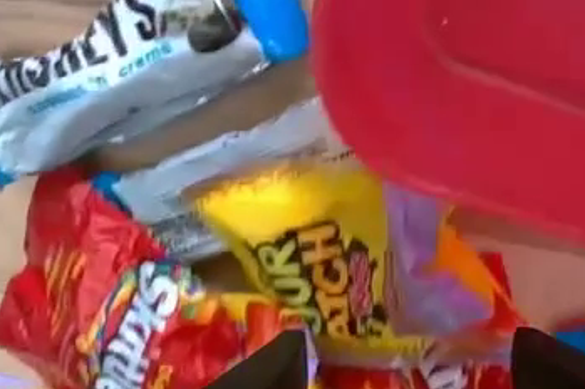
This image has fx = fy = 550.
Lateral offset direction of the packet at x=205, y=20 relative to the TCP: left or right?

It's left for the packet at x=205, y=20.

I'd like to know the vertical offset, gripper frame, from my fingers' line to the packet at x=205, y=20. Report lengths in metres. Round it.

Roughly 0.06 m up.

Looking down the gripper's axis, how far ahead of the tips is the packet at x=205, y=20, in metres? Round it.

Still 0.03 m.

